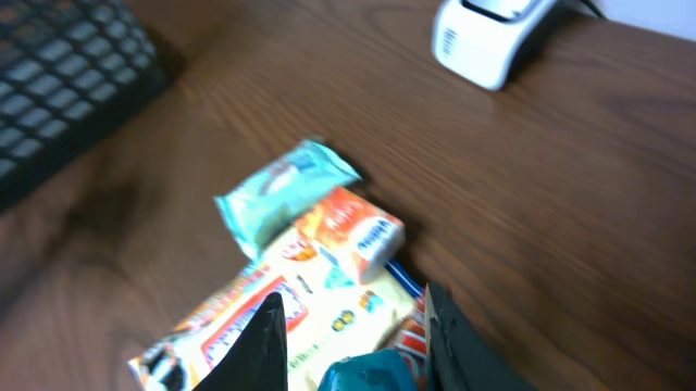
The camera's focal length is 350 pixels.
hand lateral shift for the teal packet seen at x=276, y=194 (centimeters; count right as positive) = -6.2
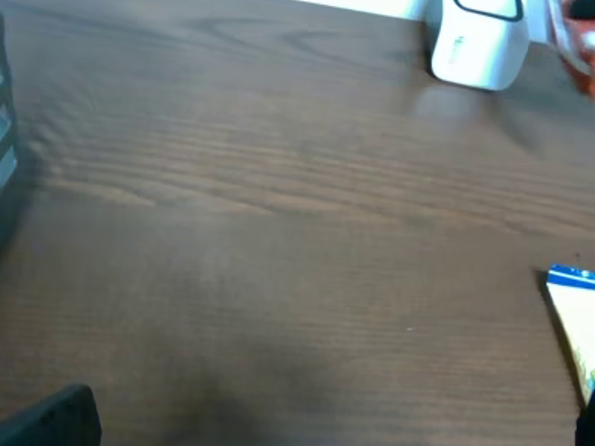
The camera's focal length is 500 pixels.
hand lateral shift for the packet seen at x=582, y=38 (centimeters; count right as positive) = 17.7
